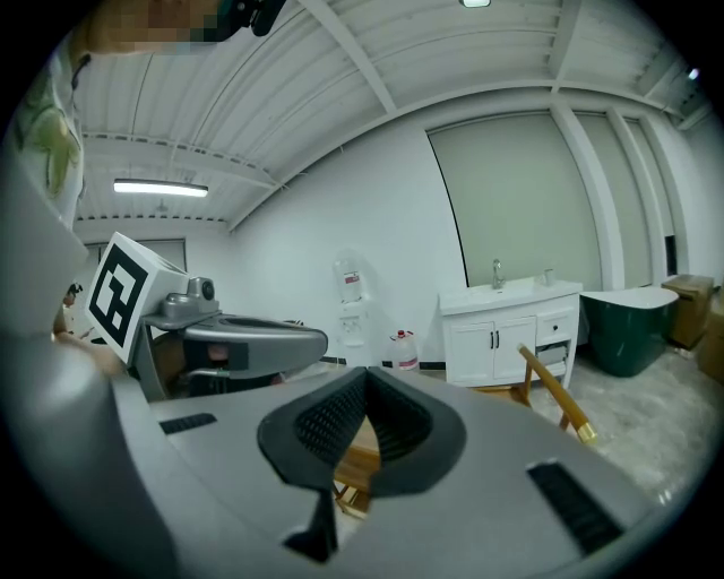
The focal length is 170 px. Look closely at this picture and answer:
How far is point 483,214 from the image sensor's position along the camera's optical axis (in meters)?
1.333

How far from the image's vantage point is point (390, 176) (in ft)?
5.218

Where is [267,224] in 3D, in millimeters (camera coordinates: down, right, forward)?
(-1071, -1727, 2590)

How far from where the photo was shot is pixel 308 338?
0.373 feet

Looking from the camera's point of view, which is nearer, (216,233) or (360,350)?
(360,350)

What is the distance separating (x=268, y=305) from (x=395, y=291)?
92.71 inches

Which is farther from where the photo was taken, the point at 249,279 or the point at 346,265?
the point at 249,279

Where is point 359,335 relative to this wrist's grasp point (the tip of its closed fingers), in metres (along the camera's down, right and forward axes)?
(0.441, -0.075, 1.555)

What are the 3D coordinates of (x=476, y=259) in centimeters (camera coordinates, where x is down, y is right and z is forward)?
(-25.0, 102.3, 141.6)

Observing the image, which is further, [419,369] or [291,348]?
[419,369]

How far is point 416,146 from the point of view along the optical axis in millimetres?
1417

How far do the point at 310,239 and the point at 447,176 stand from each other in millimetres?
1778

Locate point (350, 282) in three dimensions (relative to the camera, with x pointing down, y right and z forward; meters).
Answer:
(-0.042, -0.174, 1.699)

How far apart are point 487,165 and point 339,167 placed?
1.647 meters

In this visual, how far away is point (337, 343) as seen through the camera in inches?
85.25

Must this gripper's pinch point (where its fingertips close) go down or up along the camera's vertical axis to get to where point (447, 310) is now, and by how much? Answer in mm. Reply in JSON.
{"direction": "down", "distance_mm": 104}

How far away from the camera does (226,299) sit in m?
3.020

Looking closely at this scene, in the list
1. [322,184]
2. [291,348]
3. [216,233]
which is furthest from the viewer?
[216,233]

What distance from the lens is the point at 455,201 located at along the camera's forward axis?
1.433 meters

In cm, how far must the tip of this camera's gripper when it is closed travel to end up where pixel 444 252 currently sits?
158.4

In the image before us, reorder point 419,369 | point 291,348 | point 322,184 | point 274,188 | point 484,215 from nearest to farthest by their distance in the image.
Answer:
1. point 291,348
2. point 484,215
3. point 419,369
4. point 322,184
5. point 274,188

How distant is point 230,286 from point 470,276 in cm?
431.5

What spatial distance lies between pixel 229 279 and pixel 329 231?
287.4 centimetres

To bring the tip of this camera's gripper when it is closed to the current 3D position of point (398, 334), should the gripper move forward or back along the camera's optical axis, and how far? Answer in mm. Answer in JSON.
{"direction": "forward", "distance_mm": 1503}

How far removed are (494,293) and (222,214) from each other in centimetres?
465.0

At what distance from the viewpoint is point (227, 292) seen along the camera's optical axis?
3.065 metres

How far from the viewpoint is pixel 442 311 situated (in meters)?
1.048
